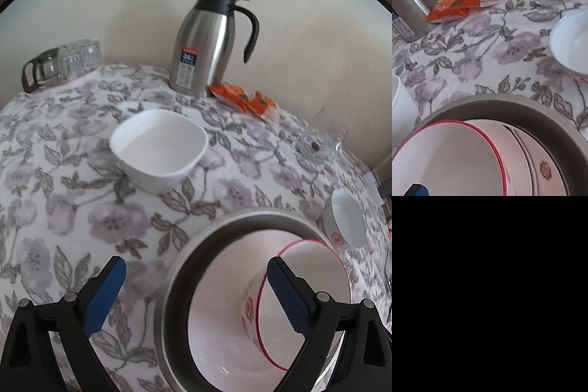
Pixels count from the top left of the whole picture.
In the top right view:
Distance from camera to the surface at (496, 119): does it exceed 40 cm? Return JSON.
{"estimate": false}
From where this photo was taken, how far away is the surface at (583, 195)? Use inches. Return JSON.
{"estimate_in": 5.1}
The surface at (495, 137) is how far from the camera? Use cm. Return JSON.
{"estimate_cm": 19.5}
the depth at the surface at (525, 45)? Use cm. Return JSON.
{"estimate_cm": 32.4}
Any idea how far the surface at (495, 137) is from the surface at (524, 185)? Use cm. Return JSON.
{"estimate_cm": 4.9}
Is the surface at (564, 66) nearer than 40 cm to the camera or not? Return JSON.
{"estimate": true}
